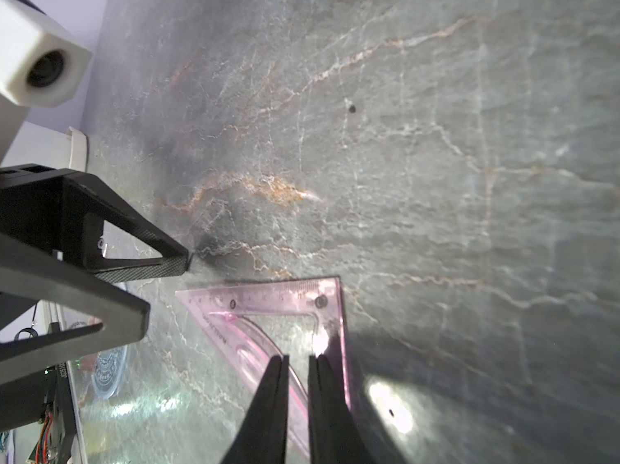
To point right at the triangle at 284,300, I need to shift 0.6 cm to the left and 0.4 cm up.
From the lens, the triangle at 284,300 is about 12.0 cm away.
